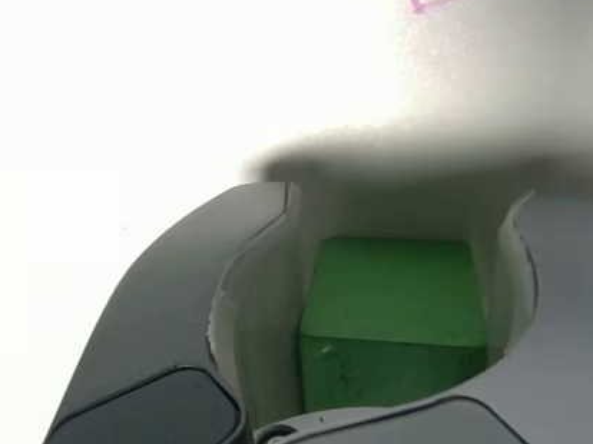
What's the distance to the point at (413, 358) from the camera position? About 11.2 centimetres.
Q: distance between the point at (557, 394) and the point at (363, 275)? About 7.3 centimetres.
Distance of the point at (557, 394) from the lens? About 6.0 centimetres.
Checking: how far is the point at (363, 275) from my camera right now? About 13.2 centimetres.
